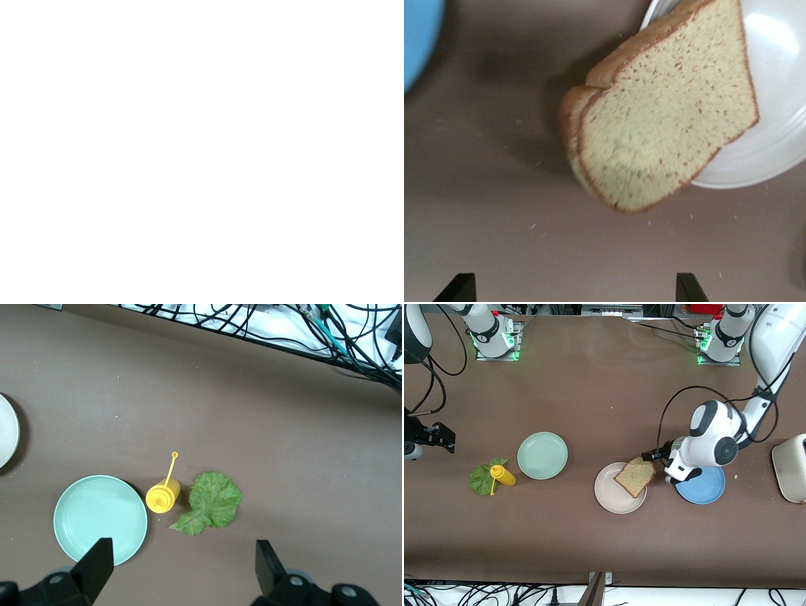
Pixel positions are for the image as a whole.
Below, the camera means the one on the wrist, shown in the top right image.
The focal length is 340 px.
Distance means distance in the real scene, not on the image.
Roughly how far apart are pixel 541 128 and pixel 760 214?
0.795ft

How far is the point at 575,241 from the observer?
30.4cm

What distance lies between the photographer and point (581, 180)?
0.204 metres

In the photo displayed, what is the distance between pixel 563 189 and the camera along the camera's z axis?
274 millimetres

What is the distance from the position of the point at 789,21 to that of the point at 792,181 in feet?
0.529

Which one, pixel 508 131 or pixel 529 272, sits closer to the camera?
pixel 508 131

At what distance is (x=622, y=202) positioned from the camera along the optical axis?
8.78 inches

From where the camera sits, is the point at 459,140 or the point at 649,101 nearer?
the point at 649,101

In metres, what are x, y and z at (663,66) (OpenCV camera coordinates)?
(0.033, -0.048, 0.197)

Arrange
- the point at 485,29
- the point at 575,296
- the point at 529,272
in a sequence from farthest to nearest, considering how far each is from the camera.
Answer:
the point at 575,296 > the point at 529,272 > the point at 485,29

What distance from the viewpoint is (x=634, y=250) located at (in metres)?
0.330

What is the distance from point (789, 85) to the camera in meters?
0.268

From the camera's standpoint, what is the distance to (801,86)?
0.270m

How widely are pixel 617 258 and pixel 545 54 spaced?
20.5 centimetres

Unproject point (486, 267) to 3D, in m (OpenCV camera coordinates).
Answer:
(-0.103, 0.101, 0.294)

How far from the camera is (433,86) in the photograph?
0.688 feet

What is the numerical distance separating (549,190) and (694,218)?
5.70 inches

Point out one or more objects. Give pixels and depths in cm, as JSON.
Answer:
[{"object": "slice", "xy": [666, 130], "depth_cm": 21.9}]
